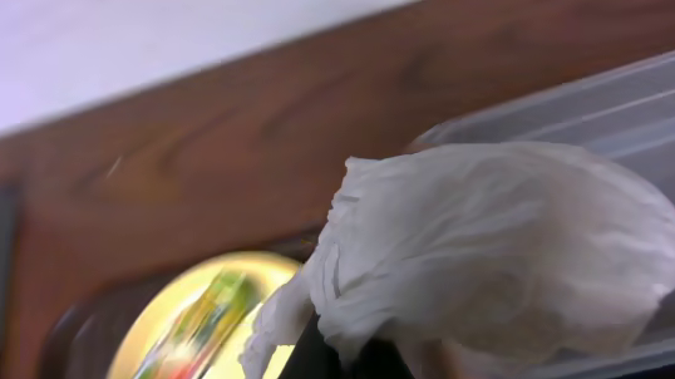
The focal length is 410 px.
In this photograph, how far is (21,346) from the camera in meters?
0.341

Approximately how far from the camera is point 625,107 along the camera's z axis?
223 millimetres

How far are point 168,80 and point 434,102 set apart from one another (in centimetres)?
27.9

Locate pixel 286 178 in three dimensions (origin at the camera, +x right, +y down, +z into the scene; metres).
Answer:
(-0.043, -0.009, 0.349)

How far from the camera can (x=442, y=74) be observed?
1.169 feet

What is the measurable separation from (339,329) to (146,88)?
432 mm

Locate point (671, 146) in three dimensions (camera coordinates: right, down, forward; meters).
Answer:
(0.236, -0.030, 0.284)

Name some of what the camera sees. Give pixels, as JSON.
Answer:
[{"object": "crumpled white wad", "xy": [504, 251]}]

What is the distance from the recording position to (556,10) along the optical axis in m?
0.356

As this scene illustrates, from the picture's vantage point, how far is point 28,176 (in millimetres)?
422

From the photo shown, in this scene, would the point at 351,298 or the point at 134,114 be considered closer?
the point at 351,298

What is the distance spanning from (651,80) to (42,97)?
51.9 cm

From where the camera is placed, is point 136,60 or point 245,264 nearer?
point 245,264

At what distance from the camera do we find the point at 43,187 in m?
0.411

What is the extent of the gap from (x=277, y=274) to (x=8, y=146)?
1.230 feet

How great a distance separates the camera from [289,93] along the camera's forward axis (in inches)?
15.24

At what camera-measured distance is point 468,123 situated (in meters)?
0.221

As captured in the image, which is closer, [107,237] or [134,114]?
[107,237]
